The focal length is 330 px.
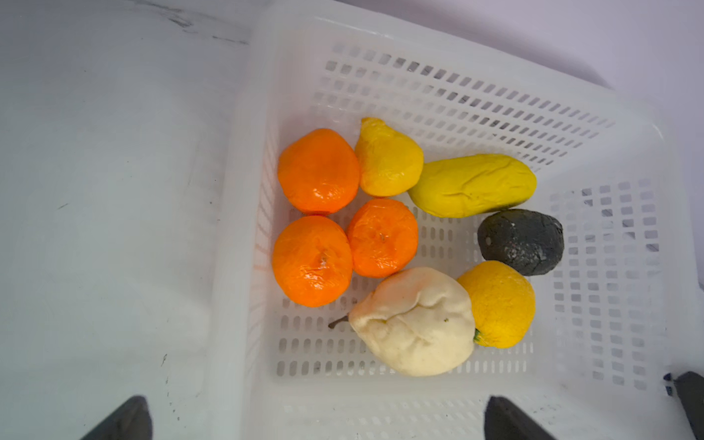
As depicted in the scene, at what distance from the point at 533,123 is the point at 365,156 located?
5.32 inches

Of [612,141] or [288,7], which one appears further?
[612,141]

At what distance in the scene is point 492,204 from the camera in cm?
28.9

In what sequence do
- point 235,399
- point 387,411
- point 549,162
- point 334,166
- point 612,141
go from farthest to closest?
1. point 549,162
2. point 612,141
3. point 387,411
4. point 334,166
5. point 235,399

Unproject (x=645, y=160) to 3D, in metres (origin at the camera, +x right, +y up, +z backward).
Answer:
(0.232, 0.044, -0.290)

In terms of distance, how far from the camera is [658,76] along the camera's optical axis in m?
0.325

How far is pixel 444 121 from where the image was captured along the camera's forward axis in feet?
0.854

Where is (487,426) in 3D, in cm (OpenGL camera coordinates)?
(3.8, -5.5, -9.8)

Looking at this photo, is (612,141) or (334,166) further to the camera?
(612,141)

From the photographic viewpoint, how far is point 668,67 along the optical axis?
31.6cm

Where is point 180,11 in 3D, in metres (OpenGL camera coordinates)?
(-0.135, 0.152, -0.252)

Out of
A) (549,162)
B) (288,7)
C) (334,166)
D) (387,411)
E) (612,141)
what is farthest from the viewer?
(549,162)

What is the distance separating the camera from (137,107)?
9.01 inches

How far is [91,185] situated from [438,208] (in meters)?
0.254

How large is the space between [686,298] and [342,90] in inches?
11.63

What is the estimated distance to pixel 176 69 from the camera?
0.804 feet

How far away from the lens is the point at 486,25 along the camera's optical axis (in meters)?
0.324

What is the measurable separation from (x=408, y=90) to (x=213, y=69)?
0.153 meters

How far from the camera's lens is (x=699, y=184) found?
424 millimetres

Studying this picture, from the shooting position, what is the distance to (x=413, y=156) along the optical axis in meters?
0.249

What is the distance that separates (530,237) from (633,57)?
0.183 m

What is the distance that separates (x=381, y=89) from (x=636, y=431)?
31.5 cm

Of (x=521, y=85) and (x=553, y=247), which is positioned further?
(x=553, y=247)
